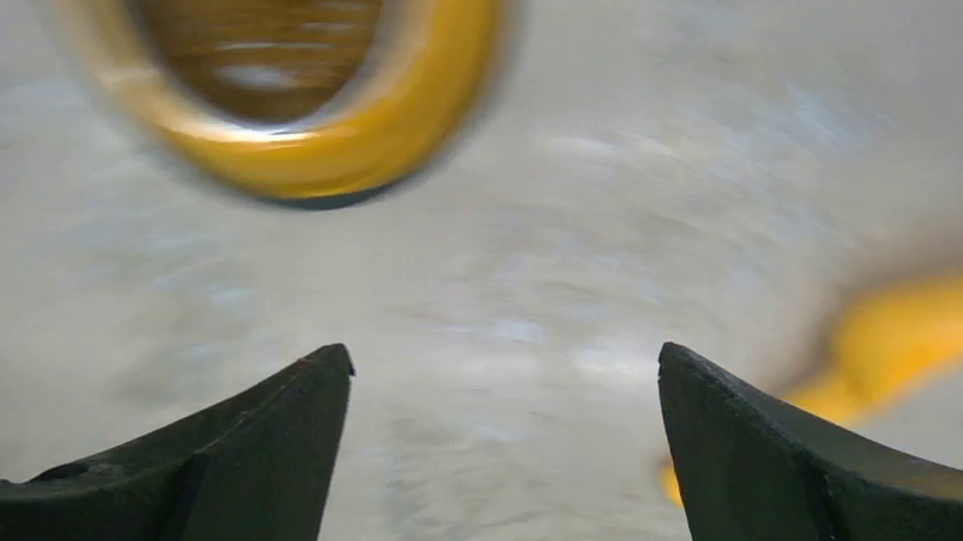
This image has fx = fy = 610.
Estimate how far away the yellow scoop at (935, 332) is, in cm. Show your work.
Physical size ≈ 4.9 cm
Edges: (911, 283), (953, 366)
Size in the image = √((953 − 911)² + (366 − 283)²) = 93 px
Distance = focal length × physical size ÷ size in the image = 610 × 4.9 ÷ 93 = 32.1 cm
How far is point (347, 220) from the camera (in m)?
0.32
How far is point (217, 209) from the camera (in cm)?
32.3
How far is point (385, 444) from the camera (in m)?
0.36
